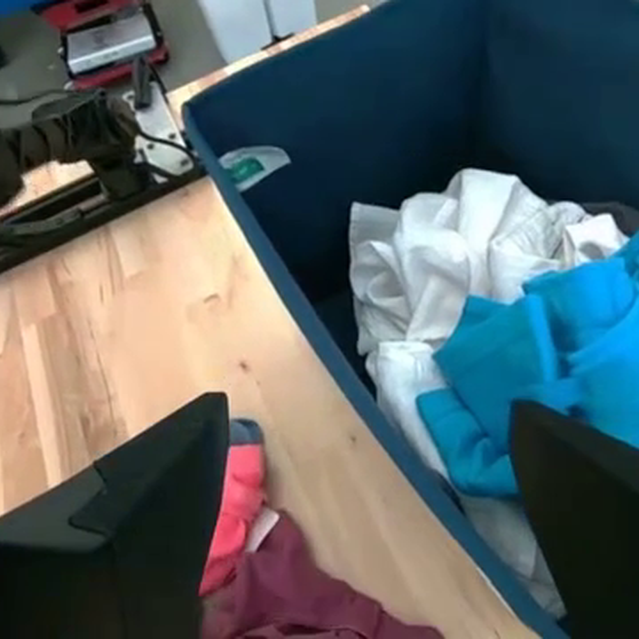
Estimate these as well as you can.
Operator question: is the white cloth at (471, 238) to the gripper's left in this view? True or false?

false

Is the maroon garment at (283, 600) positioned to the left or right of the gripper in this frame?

The maroon garment at (283, 600)? left.

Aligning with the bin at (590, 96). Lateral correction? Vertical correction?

Move the gripper 18.3 cm right and 6.5 cm up.

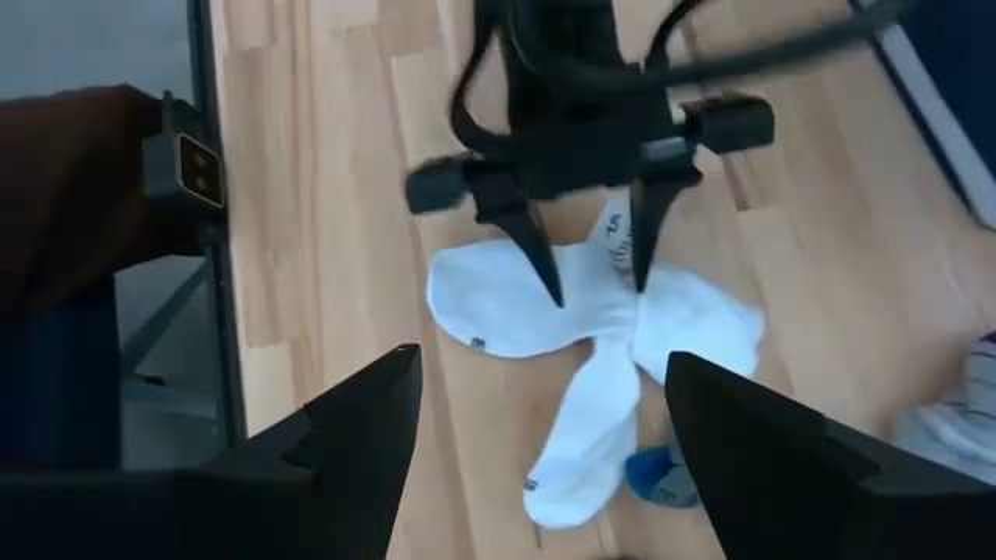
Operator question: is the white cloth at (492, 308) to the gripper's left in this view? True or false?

true

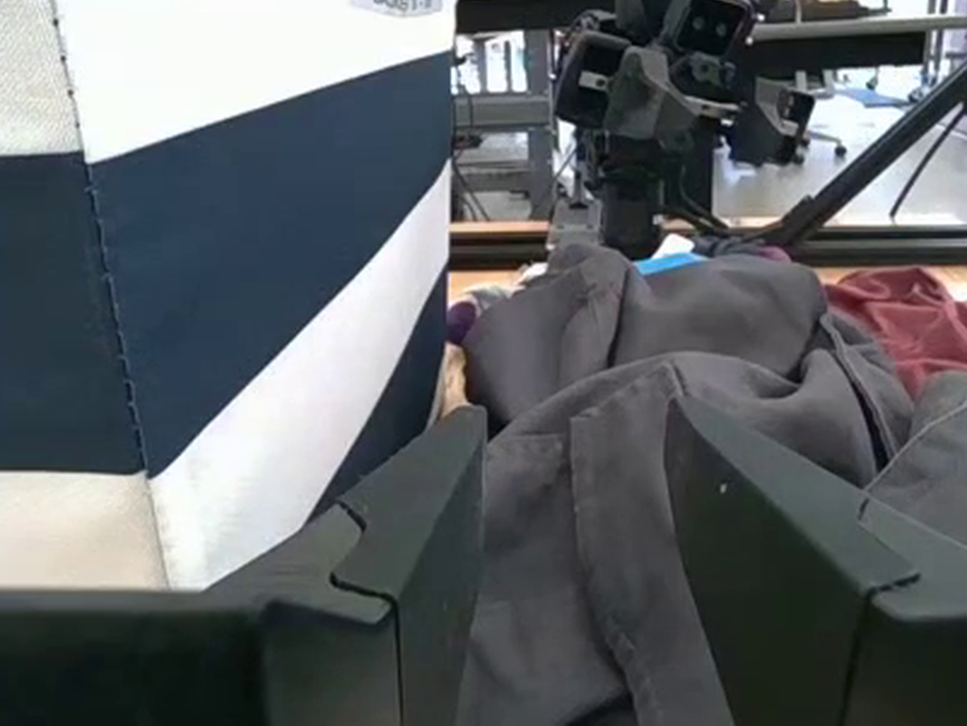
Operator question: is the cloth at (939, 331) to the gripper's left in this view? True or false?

false

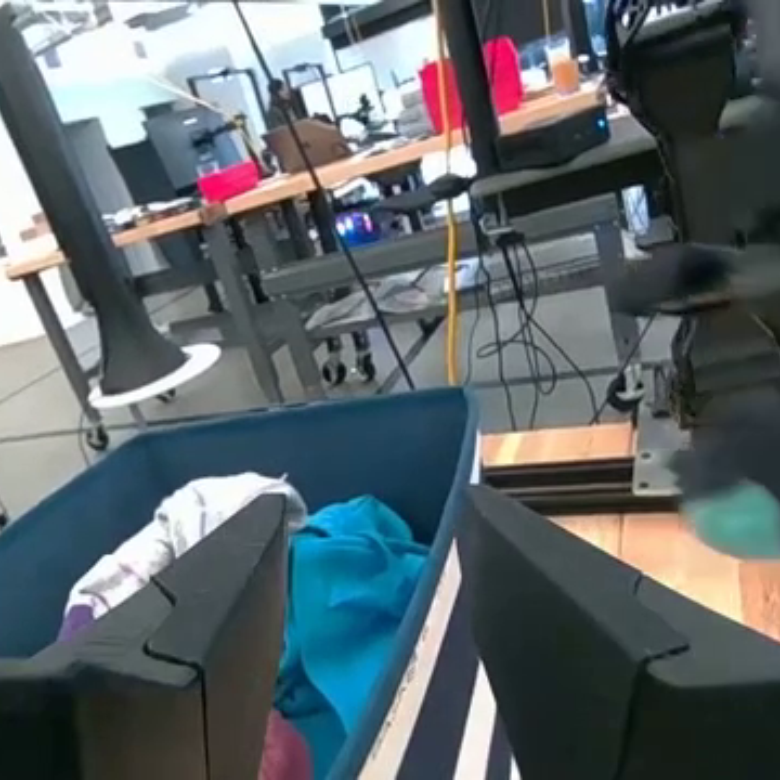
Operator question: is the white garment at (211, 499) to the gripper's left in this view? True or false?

true

